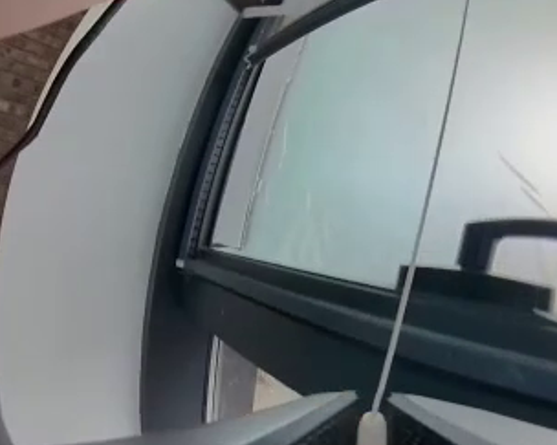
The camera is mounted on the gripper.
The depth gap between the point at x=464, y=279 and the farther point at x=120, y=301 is 28.9 cm.
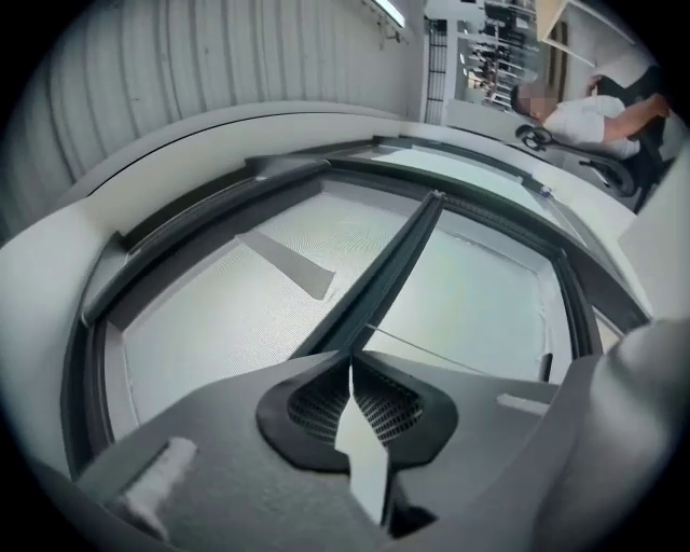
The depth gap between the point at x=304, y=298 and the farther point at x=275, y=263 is 5.4 cm.
